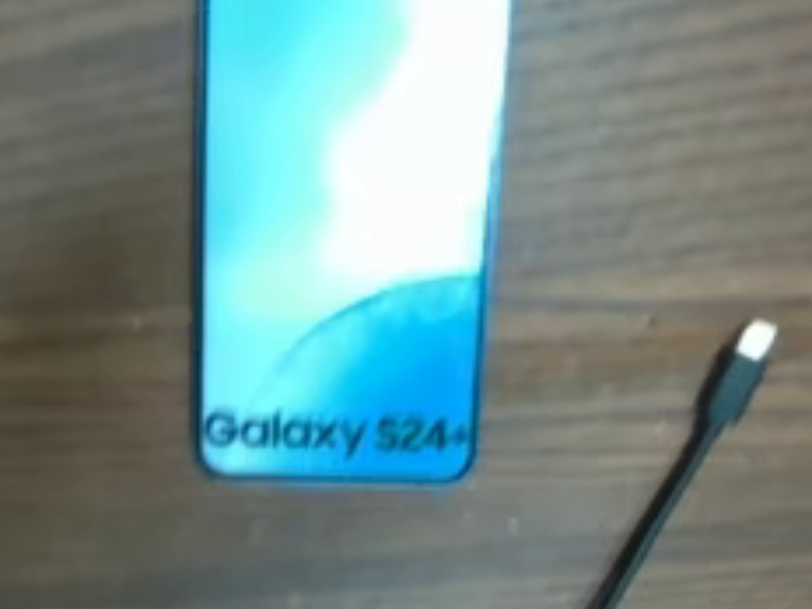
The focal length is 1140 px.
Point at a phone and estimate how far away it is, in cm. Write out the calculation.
Position in the image: (348, 162)
Edge pixels: (192, 162), (497, 165)
Apparent span = sqrt((497 - 192)^2 + (165 - 162)^2) = 305 px
Real span: about 7.7 cm
Distance = focal length * real span / apparent span = 1140 * 7.7 / 305 = 28.8 cm
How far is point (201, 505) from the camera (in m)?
0.31
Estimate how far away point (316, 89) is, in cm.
28.1
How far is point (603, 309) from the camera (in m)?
0.31
